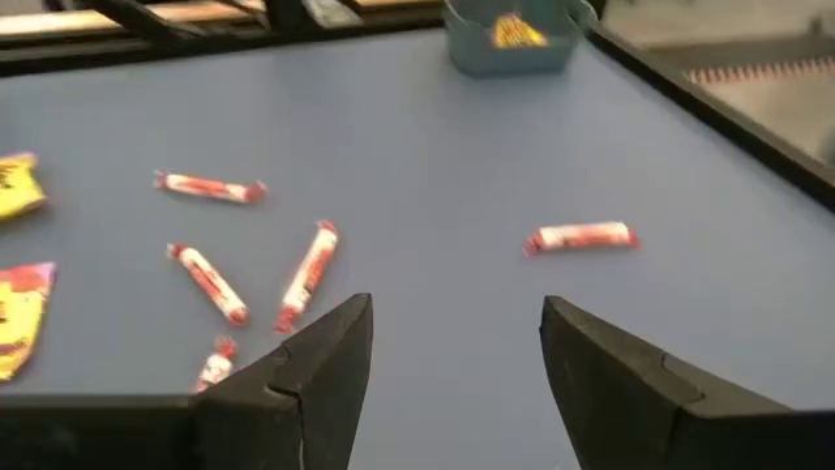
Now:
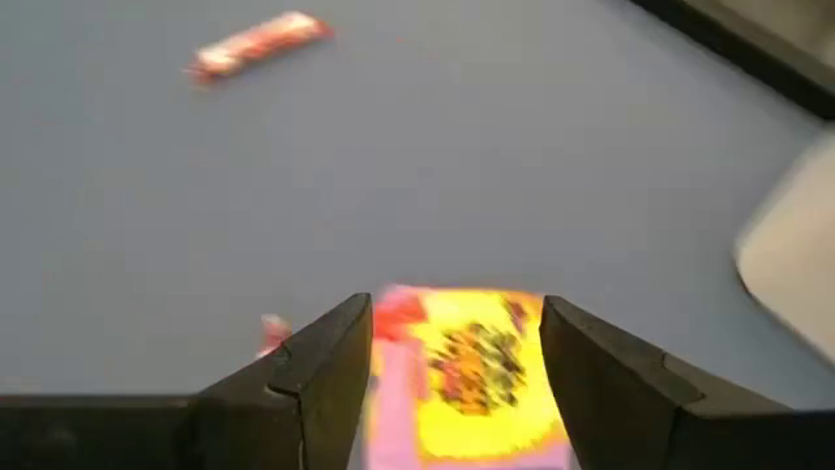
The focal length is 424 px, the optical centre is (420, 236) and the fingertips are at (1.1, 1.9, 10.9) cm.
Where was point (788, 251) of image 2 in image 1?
out of view
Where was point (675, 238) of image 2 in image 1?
out of view
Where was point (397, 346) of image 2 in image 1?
out of view
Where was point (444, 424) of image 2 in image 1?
out of view
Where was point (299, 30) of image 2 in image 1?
[615, 235]
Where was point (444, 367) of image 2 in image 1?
out of view
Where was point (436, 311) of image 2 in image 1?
out of view
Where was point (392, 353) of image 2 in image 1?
out of view
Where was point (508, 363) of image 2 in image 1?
out of view
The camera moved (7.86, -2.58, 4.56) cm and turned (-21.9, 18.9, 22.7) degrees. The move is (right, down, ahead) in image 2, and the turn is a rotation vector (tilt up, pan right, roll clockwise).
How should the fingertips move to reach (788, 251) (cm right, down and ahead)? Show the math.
Match in image 1: out of view, so can't triangulate
Estimated depth ≈ 20.9 cm
Right of the camera ≈ 18.4 cm
Down from the camera ≈ 0.7 cm
Offset = (right, down, depth) - fingertips = (18.4, 0.7, 20.9) - (1.1, 1.9, 10.9) = (17.3, -1.2, 10.0) cm
Between the fingers? no
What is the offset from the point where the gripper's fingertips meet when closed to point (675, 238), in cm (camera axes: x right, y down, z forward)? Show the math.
Match in image 1: out of view, so can't triangulate
Estimated depth ≈ 22.0 cm
Right of the camera ≈ 13.4 cm
Down from the camera ≈ 0.1 cm
Offset = (right, down, depth) - fingertips = (13.4, 0.1, 22.0) - (1.1, 1.9, 10.9) = (12.3, -1.8, 11.1) cm
Between the fingers? no
